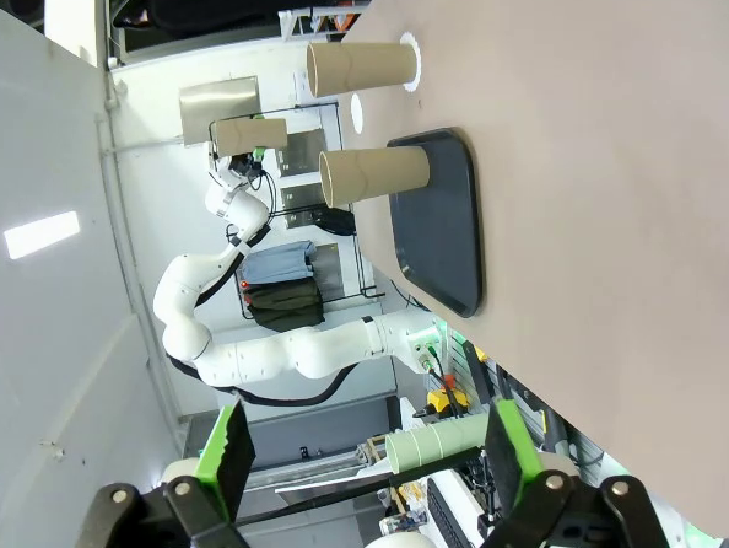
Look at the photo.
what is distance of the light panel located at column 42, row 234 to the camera 2.309 meters.
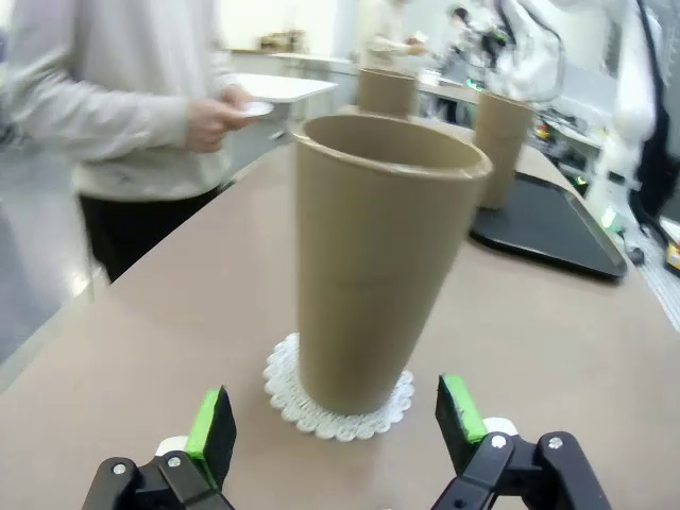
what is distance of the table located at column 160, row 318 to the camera 0.259 meters.
